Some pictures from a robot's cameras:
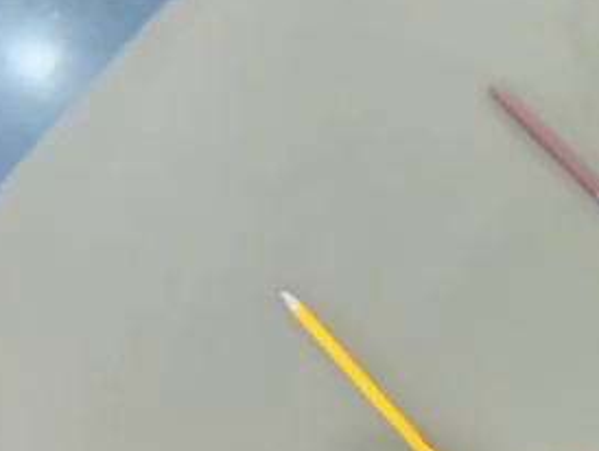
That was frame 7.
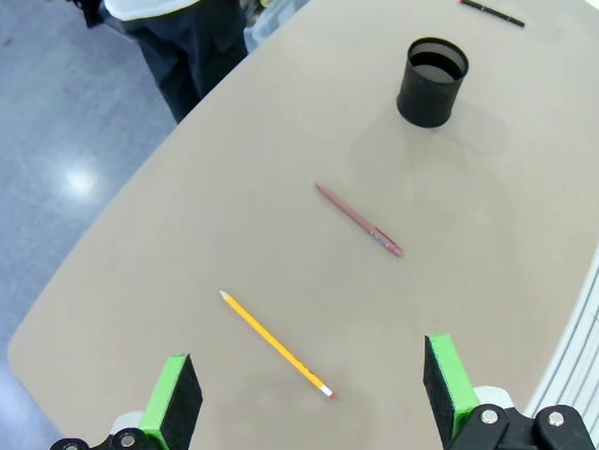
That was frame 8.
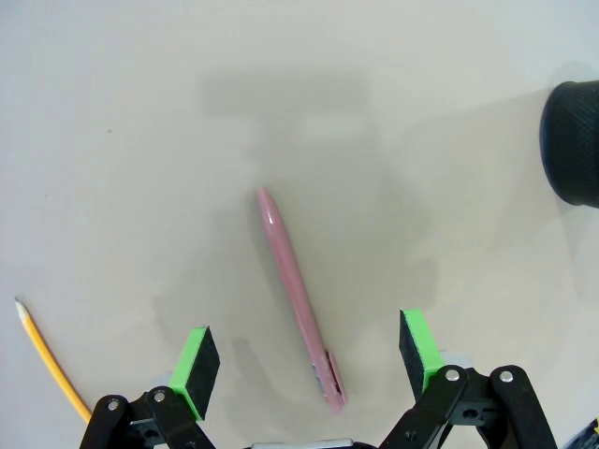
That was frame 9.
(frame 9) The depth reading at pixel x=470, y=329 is nineteen centimetres.
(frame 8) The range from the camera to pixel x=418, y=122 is fifty-six centimetres.
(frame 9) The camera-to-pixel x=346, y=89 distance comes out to fifteen centimetres.
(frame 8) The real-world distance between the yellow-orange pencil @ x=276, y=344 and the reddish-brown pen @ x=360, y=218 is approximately nineteen centimetres.
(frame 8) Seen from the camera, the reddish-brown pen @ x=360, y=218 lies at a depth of fifty-two centimetres.
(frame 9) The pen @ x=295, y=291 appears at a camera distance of seventeen centimetres.
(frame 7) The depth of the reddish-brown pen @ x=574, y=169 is forty-six centimetres.
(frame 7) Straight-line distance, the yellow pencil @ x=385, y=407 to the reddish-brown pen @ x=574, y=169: eighteen centimetres.
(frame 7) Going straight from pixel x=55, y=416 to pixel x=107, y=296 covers nine centimetres.
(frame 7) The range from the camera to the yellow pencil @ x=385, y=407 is forty-four centimetres.
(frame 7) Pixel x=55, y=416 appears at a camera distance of forty-nine centimetres.
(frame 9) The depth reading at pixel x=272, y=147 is sixteen centimetres.
